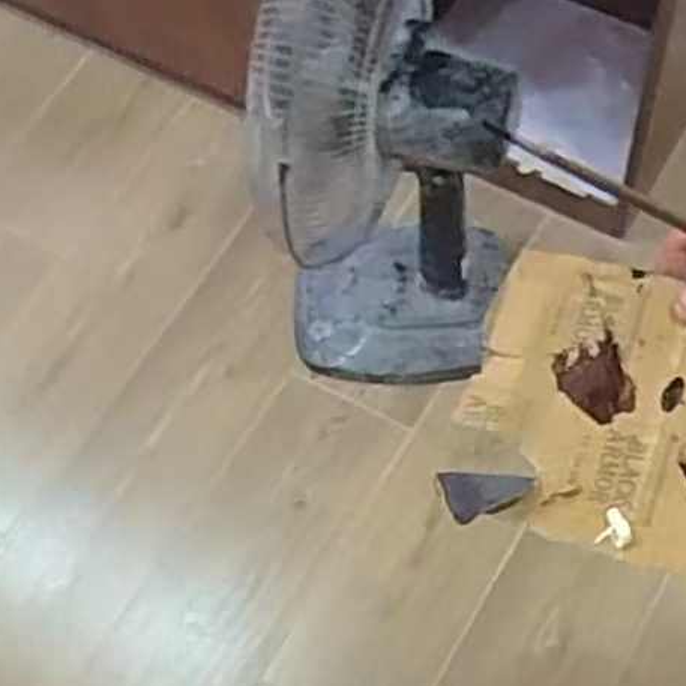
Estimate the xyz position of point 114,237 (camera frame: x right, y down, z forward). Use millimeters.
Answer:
(-327, -146, 1630)

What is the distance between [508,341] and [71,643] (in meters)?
1.076

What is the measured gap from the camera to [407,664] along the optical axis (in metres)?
1.314

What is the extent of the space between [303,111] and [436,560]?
0.593 m

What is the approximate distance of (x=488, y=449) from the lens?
1.471 meters

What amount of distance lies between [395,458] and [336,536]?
13.4 centimetres

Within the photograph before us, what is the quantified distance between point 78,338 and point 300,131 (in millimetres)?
562

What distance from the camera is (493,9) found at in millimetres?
1681

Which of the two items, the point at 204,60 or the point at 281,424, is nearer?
the point at 281,424

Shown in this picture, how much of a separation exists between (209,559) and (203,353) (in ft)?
0.945

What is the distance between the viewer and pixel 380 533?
1391mm

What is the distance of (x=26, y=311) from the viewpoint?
159.4 centimetres

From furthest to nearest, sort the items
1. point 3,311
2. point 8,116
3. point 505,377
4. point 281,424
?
point 8,116 → point 3,311 → point 281,424 → point 505,377

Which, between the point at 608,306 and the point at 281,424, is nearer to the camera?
the point at 608,306

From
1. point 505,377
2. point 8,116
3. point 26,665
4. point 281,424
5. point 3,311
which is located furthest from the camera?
point 8,116

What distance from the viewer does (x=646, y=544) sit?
35.2cm

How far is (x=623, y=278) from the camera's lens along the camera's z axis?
1.332 feet

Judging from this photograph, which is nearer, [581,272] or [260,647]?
[581,272]

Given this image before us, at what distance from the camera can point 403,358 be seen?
1468 millimetres

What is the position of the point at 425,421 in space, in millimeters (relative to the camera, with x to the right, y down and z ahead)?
(114, 108, 1444)

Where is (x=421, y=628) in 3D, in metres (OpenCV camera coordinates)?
(0.100, 0.372, 1.335)

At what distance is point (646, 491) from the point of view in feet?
1.188

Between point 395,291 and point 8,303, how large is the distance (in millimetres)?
587
